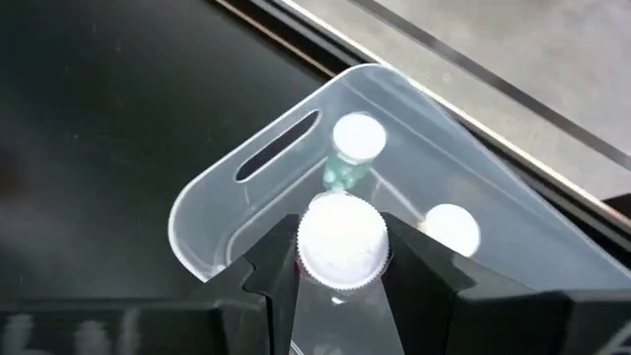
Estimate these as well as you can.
**Question:** First claim: the small bottle near <358, 129> is closer to the camera than the white cap near <342, 232>. Second claim: the white cap near <342, 232> is closer to the camera than the small bottle near <358, 129>. Which should be accepted, the first claim or the second claim?
1) the second claim
2) the first claim
**Answer:** 1

**Question:** Cropping in from just one edge, from which edge, top or bottom, would the small bottle near <358, 129> survive longer than the white cap near <342, 232>?
1) top
2) bottom
**Answer:** 2

**Question:** Which of the small bottle near <358, 129> or the white cap near <342, 232> could a straight wire from the camera reach only using the longer length?
1) the white cap
2) the small bottle
**Answer:** 2

